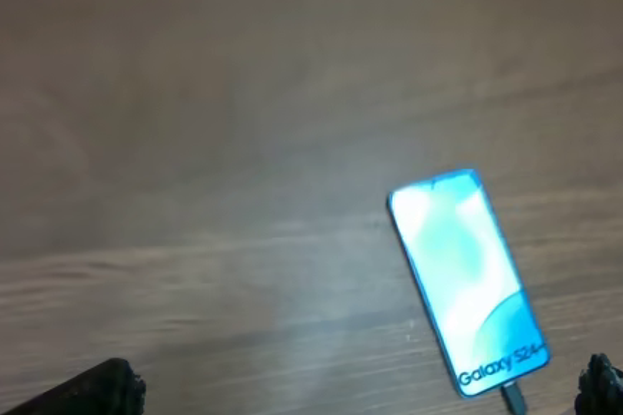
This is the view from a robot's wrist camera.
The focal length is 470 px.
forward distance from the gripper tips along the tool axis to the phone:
0.224 m.
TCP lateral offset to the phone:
Right: 0.074 m.
